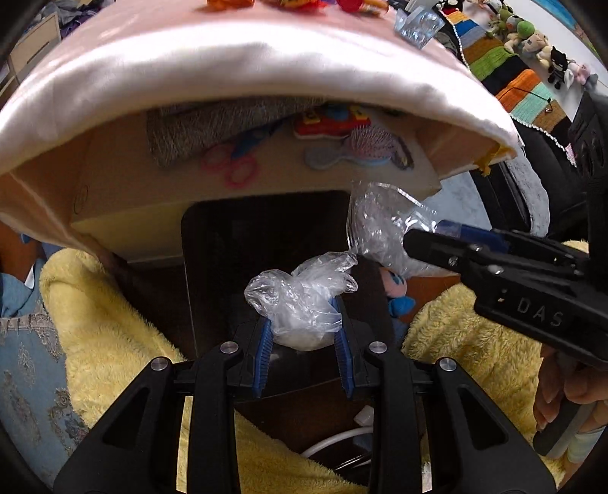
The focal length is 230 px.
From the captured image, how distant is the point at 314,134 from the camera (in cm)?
25.7

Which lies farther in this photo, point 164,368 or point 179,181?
point 179,181

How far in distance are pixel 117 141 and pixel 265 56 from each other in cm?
24.7

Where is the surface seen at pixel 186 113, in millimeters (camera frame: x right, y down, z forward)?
(-114, -127, 179)

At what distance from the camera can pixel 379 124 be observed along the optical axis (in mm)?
298

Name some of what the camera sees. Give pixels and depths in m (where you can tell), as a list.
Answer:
- dark bin (266,235)
- crumpled plastic glove (300,304): 0.109 m

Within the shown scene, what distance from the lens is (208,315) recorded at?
0.610ft

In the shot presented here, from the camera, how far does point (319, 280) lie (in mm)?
118

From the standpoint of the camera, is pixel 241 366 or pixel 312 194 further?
pixel 312 194

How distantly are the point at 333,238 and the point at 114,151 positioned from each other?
285 mm

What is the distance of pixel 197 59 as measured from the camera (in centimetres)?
7.5

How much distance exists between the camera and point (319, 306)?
10.9cm

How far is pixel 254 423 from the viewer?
333 millimetres

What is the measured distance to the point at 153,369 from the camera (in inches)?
2.29

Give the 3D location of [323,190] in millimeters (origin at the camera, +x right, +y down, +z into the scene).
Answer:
(20, -60, 253)

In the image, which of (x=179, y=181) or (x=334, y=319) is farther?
(x=179, y=181)

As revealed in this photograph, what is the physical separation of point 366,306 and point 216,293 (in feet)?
0.475

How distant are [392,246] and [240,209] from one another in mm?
153
